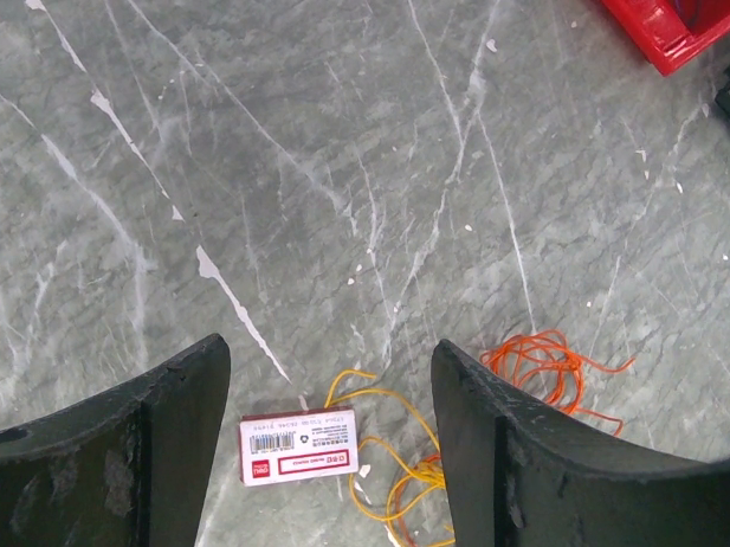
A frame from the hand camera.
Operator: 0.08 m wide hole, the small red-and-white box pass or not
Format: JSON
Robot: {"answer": true}
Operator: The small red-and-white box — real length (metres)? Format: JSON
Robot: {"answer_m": 0.069}
